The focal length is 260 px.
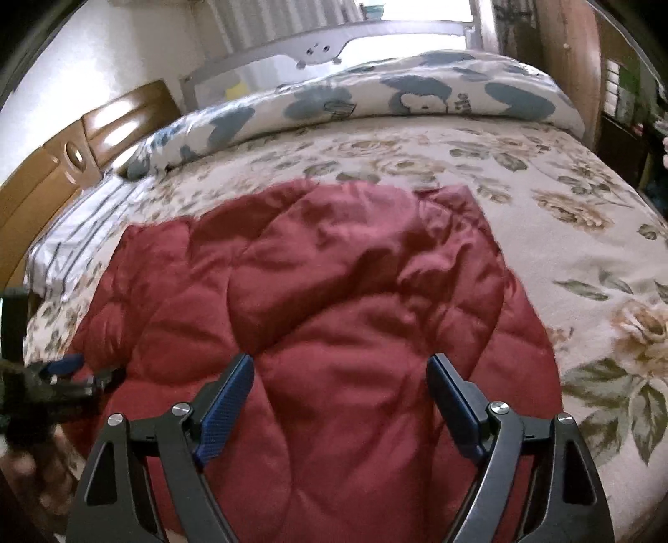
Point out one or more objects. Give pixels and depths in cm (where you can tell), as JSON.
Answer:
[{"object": "coat", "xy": [334, 272], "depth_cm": 14.1}, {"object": "grey bed rail", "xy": [326, 42]}]

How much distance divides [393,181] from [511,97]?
642mm

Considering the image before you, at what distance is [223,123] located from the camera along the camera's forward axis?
708 millimetres

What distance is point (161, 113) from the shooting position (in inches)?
40.05

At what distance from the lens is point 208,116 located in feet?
2.47

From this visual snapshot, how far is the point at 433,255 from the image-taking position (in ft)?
0.49

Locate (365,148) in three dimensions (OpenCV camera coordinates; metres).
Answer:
(0.056, -0.291, 0.487)

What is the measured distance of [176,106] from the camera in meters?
1.12

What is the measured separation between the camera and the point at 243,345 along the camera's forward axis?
0.431 feet

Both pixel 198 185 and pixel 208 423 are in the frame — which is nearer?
pixel 208 423

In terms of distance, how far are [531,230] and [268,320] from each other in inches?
12.70

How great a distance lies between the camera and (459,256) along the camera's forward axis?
0.477ft

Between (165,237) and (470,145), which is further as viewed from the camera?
(470,145)

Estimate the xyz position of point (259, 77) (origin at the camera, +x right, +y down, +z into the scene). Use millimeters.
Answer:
(-458, -1205, 1063)

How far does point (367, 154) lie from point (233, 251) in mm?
396

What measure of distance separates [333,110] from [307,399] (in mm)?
783

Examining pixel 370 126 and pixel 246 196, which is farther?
pixel 370 126

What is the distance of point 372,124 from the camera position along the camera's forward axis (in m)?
0.60
